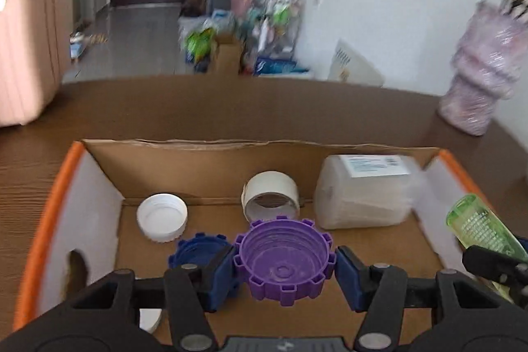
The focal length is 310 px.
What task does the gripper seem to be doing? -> It seems to be picking up or placing a purple toothed cap over an open box.
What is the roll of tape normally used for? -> It is normally used for sticking things together or sealing packages.
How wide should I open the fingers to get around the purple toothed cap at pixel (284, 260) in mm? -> Around 44 millimeters
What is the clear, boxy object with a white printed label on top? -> It looks like a clear plastic container.
